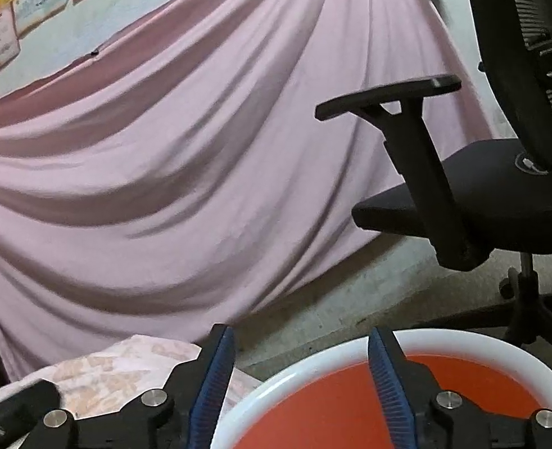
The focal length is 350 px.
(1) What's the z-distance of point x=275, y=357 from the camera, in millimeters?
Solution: Depth: 1144 millimeters.
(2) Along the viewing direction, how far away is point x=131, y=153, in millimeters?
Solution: 924 millimeters or so.
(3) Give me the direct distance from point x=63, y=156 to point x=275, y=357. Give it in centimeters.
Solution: About 97 centimeters apart.
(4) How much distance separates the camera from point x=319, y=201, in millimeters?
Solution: Roughly 978 millimeters.
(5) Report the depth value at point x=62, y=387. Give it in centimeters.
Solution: About 30 centimeters.
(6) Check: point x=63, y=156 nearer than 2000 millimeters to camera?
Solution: yep
